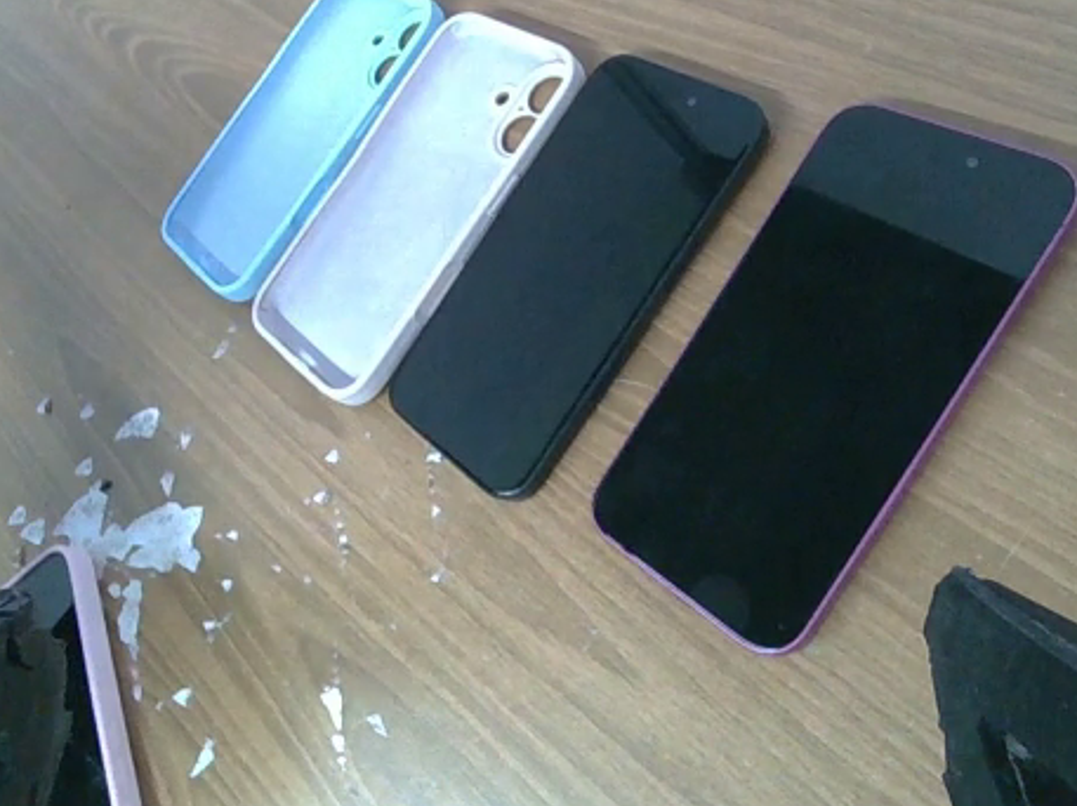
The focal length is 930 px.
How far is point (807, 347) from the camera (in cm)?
25.1
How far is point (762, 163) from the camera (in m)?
0.285
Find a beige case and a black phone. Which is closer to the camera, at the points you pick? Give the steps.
Beige case: at (349, 295), depth ≈ 35.2 cm
Black phone: at (599, 225), depth ≈ 30.0 cm
Compare the depths: 30.0 < 35.2
Answer: black phone
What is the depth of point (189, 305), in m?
0.408
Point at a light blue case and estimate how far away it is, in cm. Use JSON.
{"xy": [295, 128], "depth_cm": 40.3}
